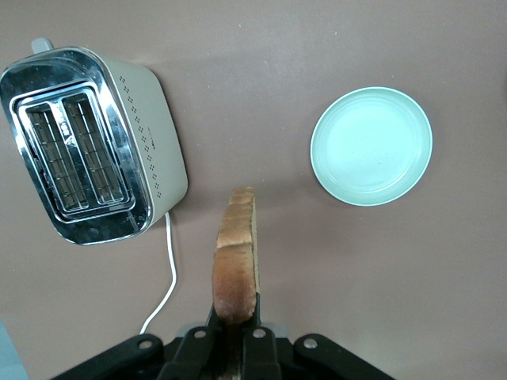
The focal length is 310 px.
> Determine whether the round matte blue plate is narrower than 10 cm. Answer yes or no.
No.
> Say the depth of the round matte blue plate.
52.6 cm.
